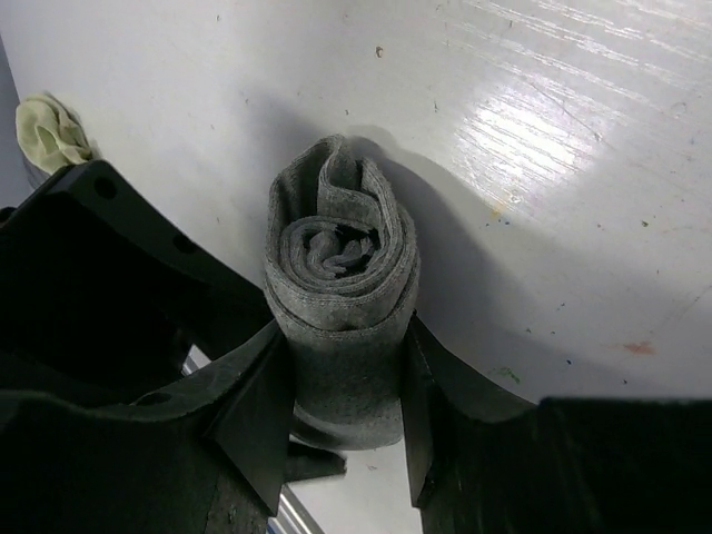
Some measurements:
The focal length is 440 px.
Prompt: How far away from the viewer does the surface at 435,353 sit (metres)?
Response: 0.103

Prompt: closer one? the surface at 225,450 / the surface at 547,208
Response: surface at 225,450

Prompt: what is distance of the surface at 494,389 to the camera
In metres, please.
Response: 0.082

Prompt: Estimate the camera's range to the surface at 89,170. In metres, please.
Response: 0.145

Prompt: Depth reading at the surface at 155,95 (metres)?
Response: 0.237

